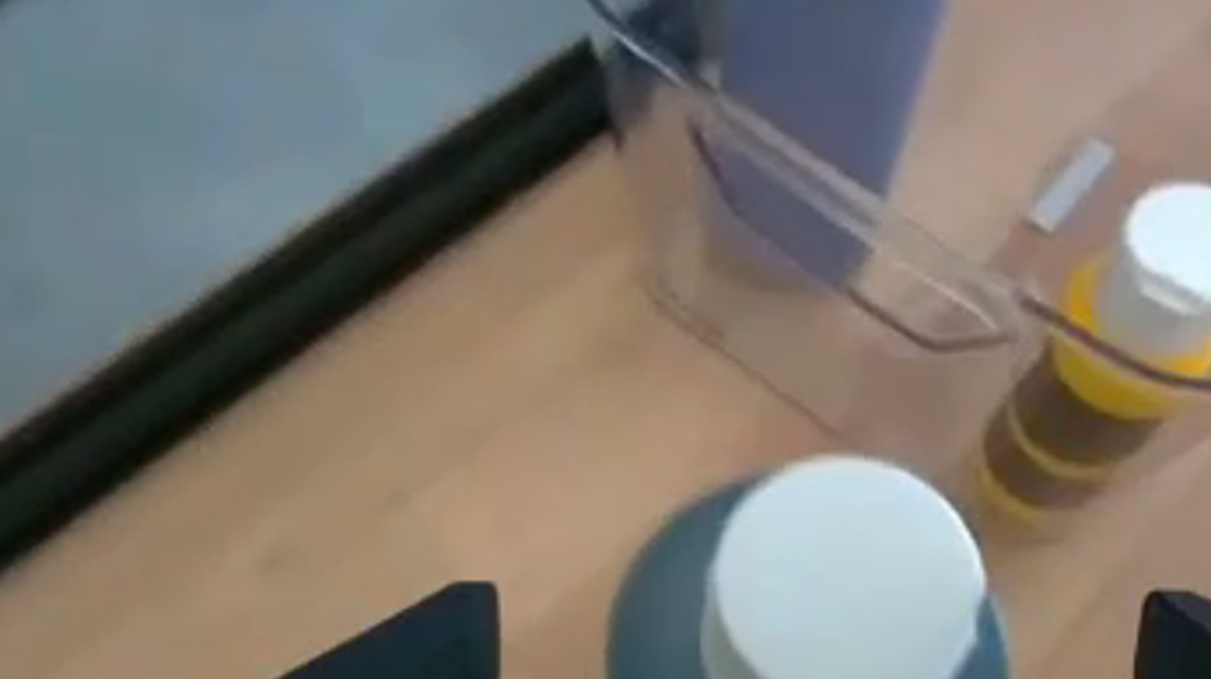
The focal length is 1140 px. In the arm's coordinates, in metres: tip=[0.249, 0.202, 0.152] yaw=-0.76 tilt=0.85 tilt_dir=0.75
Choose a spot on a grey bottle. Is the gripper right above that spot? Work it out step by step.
Grey bottle: at (803, 670)
Spot straight below the gripper: (814, 636)
Offset right in the image ≈ -0.001 m
Offset up in the image ≈ -0.004 m
Image right, in the arm's axes = (cos(yaw), sin(yaw)) = (cos(-0.76), sin(-0.76)) = (0.725, -0.689)
Image up, in the arm's axes = (-sin(yaw), cos(yaw)) = (0.689, 0.725)
Move = offset right * image right + offset up * image up = -0.001 * (0.725, -0.689) + (-0.004) * (0.689, 0.725) = (-0.003, -0.002) m
Target = tip + move = (0.249, 0.202) + (-0.003, -0.002) = (0.246, 0.200) m
Length of the move = sqrt((-0.003)^2 + (-0.002)^2) = 0.004 m
Lined up (within 0.02 m)? 0.004 < 0.02, so yes
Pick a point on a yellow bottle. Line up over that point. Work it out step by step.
Yellow bottle: at (1142, 323)
Spot straight below the gripper: (814, 636)
Offset right in the image ≈ 0.076 m
Offset up in the image ≈ 0.086 m
Image right, in the arm's axes = (cos(yaw), sin(yaw)) = (cos(-0.76), sin(-0.76)) = (0.725, -0.689)
Image up, in the arm's axes = (-sin(yaw), cos(yaw)) = (0.689, 0.725)
Move = offset right * image right + offset up * image up = 0.076 * (0.725, -0.689) + 0.086 * (0.689, 0.725) = (0.114, 0.010) m
Target = tip + move = (0.249, 0.202) + (0.114, 0.010) = (0.363, 0.212) m
Length of the move = sqrt(0.114^2 + 0.010^2) = 0.114 m
Lined up to begin with (within 0.02 m)? 0.114 >= 0.02, so no
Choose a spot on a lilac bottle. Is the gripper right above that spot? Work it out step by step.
Lilac bottle: at (859, 8)
Spot straight below the gripper: (814, 636)
Offset right in the image ≈ 0.023 m
Offset up in the image ≈ 0.151 m
Image right, in the arm's axes = (cos(yaw), sin(yaw)) = (cos(-0.76), sin(-0.76)) = (0.725, -0.689)
Image up, in the arm's axes = (-sin(yaw), cos(yaw)) = (0.689, 0.725)
Move = offset right * image right + offset up * image up = 0.023 * (0.725, -0.689) + 0.151 * (0.689, 0.725) = (0.121, 0.094) m
Target = tip + move = (0.249, 0.202) + (0.121, 0.094) = (0.370, 0.296) m
Length of the move = sqrt(0.121^2 + 0.094^2) = 0.153 m
Lined up (within 0.02 m)? 0.153 >= 0.02, so no
